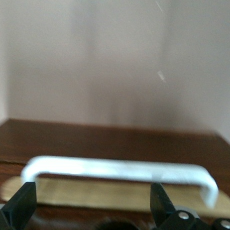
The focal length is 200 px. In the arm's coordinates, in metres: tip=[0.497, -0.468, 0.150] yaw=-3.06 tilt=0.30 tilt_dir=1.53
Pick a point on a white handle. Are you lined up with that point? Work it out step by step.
White handle: at (119, 169)
Where the gripper would land: (102, 119)
Offset right in the image ≈ 0.022 m
Offset up in the image ≈ 0.022 m (measured parallel to the ground, though from here the point appears below the landing spot)
Image right, in the arm's axes = (cos(yaw), sin(yaw)) = (cos(-3.06), sin(-3.06)) = (-0.997, -0.082)
Image up, in the arm's axes = (-sin(yaw), cos(yaw)) = (0.082, -0.997)
Move = offset right · image right + offset up · image up = 0.022 · (-0.997, -0.082) + 0.022 · (0.082, -0.997) = (-0.020, -0.024) m
Target = tip + move = (0.497, -0.468) + (-0.020, -0.024) = (0.477, -0.492) m
Length of the move = √((-0.020)² + (-0.024)²) = 0.031 m
Lined up (within 0.02 m)? 0.031 ≥ 0.02, so no
